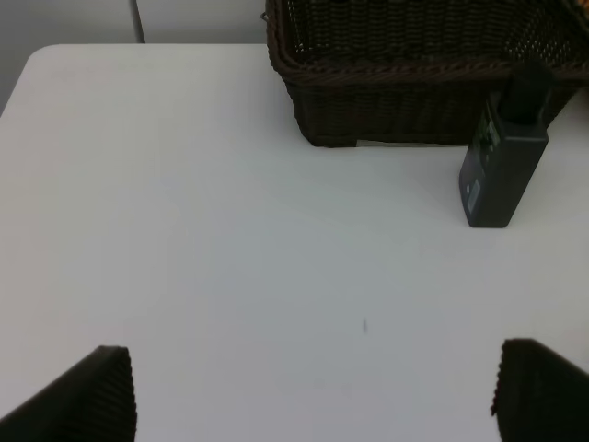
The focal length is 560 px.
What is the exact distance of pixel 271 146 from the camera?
538 millimetres

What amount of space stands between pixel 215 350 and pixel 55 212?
19.5 cm

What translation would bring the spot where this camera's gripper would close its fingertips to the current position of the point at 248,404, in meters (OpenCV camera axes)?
(-0.037, 0.090, 0.251)

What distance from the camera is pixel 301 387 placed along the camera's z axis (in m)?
0.383

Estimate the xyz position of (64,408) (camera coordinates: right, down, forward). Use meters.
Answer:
(-0.038, 0.030, 0.092)

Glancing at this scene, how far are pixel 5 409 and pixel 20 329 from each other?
0.198 ft

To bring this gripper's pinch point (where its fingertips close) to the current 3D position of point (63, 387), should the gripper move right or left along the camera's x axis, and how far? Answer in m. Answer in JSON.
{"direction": "left", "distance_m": 0.045}

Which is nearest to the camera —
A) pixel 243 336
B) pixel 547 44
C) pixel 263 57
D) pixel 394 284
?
pixel 243 336

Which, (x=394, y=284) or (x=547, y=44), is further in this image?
(x=547, y=44)

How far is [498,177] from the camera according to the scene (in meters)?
0.429

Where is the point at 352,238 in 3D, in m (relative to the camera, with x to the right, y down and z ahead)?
(0.045, 0.012, 0.468)

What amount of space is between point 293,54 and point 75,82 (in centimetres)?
23.2

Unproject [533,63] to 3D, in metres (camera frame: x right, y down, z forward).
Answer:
(0.165, -0.114, 0.397)

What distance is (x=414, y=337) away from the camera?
0.410 meters

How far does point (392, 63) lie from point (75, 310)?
422 mm

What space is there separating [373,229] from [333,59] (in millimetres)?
239

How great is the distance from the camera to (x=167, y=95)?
1.913 ft

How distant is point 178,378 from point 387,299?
0.542 ft

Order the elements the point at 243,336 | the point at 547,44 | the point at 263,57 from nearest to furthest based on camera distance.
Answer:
the point at 243,336 → the point at 547,44 → the point at 263,57

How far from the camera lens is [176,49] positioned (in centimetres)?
63.6

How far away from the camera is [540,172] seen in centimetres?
52.4

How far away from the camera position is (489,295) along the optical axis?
0.435m

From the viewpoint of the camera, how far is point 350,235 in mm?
470

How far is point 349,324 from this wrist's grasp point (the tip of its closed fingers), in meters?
0.297

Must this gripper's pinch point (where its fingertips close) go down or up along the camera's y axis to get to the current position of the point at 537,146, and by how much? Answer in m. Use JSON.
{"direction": "up", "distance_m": 0.085}
